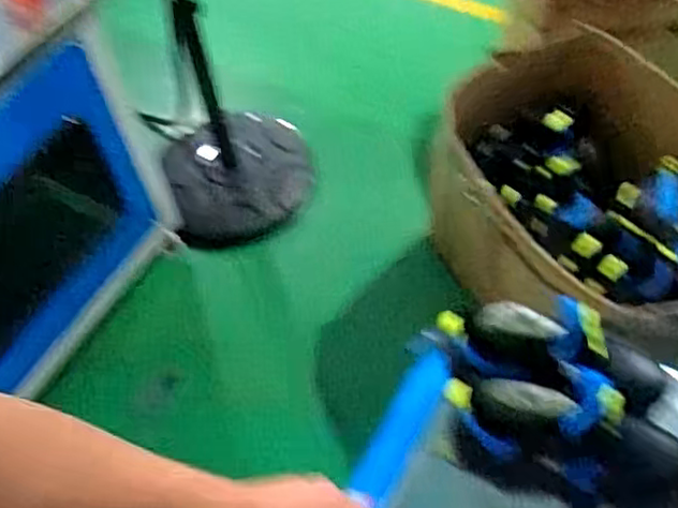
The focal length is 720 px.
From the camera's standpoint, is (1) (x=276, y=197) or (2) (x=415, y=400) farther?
(1) (x=276, y=197)

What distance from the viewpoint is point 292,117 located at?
218.3 centimetres

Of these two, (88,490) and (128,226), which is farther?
(128,226)

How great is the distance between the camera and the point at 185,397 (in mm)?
1712

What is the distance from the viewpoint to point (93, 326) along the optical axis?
172.9cm

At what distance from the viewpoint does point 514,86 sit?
5.077 feet

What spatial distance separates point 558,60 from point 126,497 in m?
1.26

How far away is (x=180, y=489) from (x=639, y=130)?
1.31m

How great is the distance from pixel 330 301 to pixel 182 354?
0.39 m

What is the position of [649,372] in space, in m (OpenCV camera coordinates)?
(0.338, 0.129, 0.787)

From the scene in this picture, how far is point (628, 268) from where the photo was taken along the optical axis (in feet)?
4.37

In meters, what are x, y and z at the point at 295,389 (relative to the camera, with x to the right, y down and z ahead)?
(-0.104, 0.324, 1.726)

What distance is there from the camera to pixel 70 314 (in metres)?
1.66

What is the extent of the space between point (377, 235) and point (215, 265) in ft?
1.40

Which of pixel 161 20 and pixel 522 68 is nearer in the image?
pixel 522 68

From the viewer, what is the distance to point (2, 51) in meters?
1.36

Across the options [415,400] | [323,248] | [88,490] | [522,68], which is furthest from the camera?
[323,248]

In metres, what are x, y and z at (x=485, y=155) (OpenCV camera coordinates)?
(0.337, -0.226, 1.664)

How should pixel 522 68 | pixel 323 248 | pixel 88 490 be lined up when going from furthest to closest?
pixel 323 248, pixel 522 68, pixel 88 490

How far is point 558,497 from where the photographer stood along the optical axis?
2.473 ft

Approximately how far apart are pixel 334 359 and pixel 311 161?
0.53 meters

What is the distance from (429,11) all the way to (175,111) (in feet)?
2.95

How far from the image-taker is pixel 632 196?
54.20 inches
